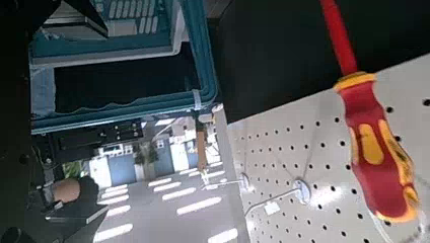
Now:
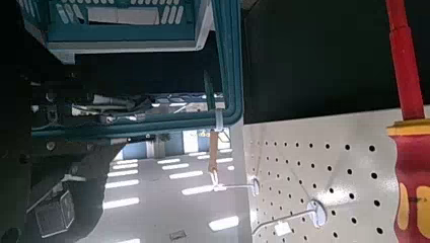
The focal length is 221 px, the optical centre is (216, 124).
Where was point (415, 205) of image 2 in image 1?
[360, 140]
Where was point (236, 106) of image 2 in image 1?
[211, 86]
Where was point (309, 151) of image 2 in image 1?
[287, 135]
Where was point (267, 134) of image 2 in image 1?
[249, 128]
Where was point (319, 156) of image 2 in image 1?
[297, 137]
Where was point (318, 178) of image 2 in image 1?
[299, 158]
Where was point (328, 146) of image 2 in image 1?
[302, 127]
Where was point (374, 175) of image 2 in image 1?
[342, 143]
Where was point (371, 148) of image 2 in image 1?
[336, 120]
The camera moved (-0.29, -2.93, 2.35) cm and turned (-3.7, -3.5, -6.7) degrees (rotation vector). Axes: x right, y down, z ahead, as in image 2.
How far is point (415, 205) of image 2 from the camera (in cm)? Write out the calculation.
Match in image 1: (360, 140)
Lens distortion: small
Without the rotation = (360, 140) rotated by (3.7, 3.5, 6.7) degrees = (377, 144)
Shift in y = 144 - 205 = -61 px
Pixels from centre = 144 - 124 = 20 px
Depth = (focal length * move down - pixels from centre * move ahead) / shift = (221 * (-2.93) - 20 * 2.35) / (-61) = (-647.53 - 47) / (-61) = -694.53 / (-61) = 11.4 cm
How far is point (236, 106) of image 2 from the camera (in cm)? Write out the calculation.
Match in image 1: (211, 86)
Lens distortion: small
Without the rotation = (211, 86) rotated by (3.7, 3.5, 6.7) degrees = (230, 72)
Shift in y = 72 - 106 = -34 px
Pixels from centre = 72 - 124 = -52 px
Depth = (focal length * move down - pixels from centre * move ahead) / shift = (221 * (-2.93) - (-52) * 2.35) / (-34) = (-647.53 - (-122.2)) / (-34) = -525.33 / (-34) = 15.5 cm
